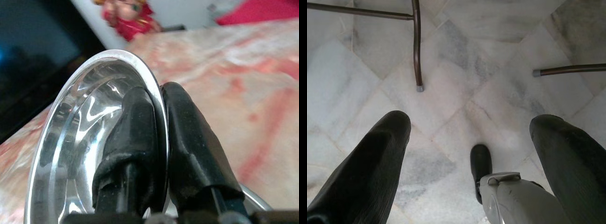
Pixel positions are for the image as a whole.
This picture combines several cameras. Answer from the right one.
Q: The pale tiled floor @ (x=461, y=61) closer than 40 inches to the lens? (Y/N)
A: Y
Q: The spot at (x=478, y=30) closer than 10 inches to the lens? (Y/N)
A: N
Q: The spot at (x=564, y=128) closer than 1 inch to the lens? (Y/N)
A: N
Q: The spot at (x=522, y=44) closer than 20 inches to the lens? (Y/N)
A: N
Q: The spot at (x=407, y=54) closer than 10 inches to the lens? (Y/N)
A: N
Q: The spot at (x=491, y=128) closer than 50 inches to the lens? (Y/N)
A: Y
